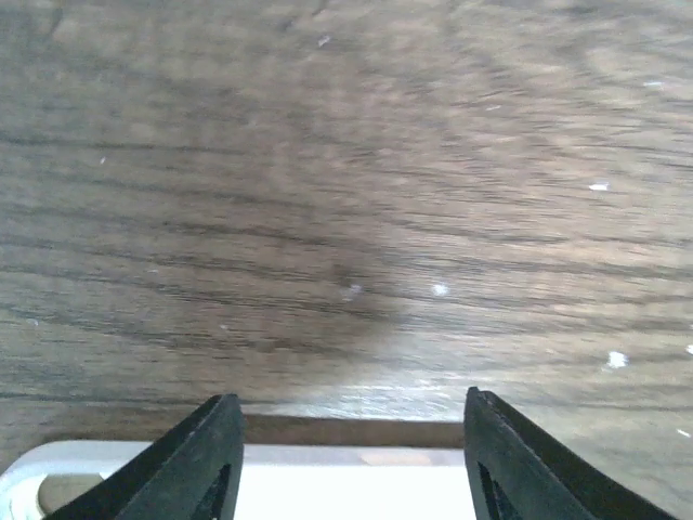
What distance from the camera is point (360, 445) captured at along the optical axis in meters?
0.122

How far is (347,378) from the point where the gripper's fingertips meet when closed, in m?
0.024

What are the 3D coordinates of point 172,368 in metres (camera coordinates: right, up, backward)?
(-0.046, -0.027, -0.109)

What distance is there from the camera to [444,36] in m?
0.113

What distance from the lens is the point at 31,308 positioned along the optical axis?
0.100 m

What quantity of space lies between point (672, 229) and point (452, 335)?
8.3 cm

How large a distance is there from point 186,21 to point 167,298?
2.64 inches

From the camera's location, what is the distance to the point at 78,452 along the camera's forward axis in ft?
0.338

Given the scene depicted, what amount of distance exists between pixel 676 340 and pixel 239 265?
0.146 metres

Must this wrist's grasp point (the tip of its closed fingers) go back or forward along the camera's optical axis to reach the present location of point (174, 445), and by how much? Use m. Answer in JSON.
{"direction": "back", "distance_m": 0.027}

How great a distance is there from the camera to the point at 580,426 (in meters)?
0.138

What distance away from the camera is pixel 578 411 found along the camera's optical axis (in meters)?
0.138

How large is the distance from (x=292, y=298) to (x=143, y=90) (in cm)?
6.2

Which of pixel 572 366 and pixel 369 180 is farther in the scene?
pixel 572 366

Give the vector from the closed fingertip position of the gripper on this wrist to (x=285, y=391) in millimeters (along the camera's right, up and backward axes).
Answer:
(-18, 0, -21)

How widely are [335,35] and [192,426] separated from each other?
96 mm

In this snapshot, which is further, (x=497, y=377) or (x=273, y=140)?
(x=497, y=377)

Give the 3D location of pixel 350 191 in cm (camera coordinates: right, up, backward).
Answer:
(0.0, 1.9, -11.3)

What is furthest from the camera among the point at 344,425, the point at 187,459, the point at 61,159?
the point at 344,425

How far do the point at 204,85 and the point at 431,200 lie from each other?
0.215 feet

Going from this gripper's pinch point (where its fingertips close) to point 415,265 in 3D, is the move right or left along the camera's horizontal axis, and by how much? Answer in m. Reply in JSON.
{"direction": "right", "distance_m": 0.017}

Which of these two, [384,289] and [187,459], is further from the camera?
[384,289]

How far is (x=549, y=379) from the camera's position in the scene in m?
0.134

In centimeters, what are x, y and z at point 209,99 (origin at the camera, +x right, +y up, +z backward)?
(-3.4, 4.0, -10.3)

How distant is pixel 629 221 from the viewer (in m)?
0.133

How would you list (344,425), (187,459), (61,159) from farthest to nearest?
(344,425) > (61,159) > (187,459)

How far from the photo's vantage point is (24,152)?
96 millimetres
